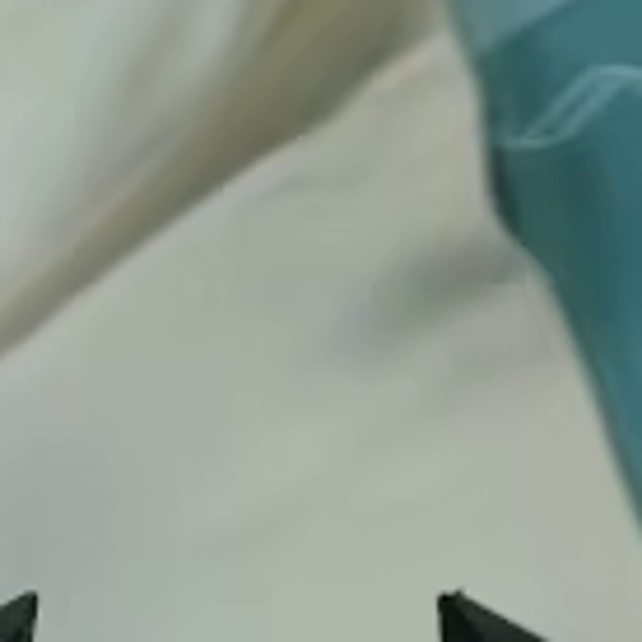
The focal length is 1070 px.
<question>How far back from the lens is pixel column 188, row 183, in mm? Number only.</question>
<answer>283</answer>
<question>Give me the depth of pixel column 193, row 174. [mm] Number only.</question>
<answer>281</answer>
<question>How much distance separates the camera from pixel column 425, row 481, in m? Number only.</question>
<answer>0.26</answer>
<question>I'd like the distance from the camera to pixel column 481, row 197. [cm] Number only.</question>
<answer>24</answer>
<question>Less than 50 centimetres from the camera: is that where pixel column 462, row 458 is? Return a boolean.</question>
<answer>True</answer>
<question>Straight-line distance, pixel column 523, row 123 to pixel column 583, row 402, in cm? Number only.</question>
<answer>6</answer>
